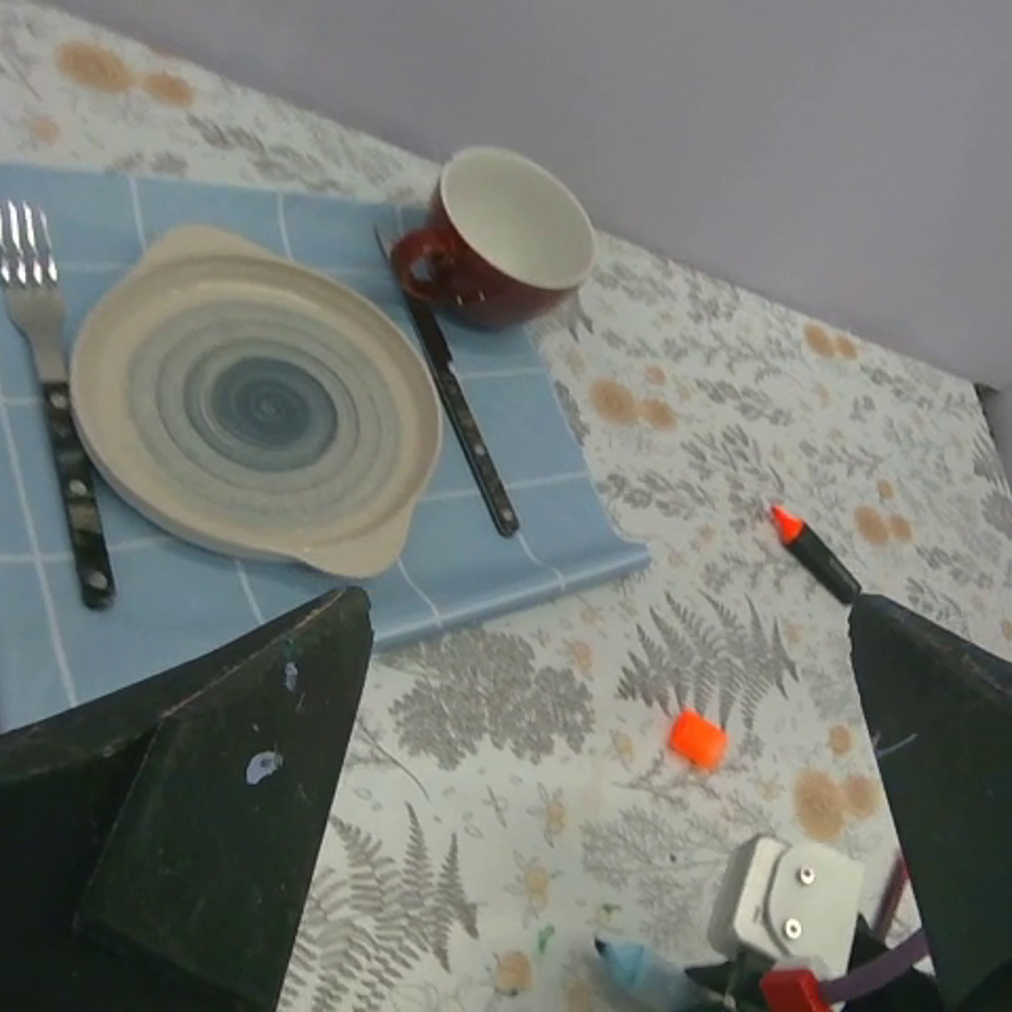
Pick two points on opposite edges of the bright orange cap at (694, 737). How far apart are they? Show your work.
Real span ~ 3.6 cm
Edge pixels: (673, 723), (722, 756)
Apparent span = sqrt((722 - 673)**2 + (756 - 723)**2) = 59 px
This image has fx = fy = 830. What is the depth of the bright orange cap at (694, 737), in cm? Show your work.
Distance from the camera = focal length * real span / apparent span = 830 * 3.6 / 59 = 50.6 cm
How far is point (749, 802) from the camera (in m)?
0.515
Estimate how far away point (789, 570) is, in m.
0.632
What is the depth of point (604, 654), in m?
0.506
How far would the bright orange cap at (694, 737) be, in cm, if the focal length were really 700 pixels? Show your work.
Distance from the camera = focal length * real span / apparent span = 700 * 3.6 / 59 = 42.7 cm
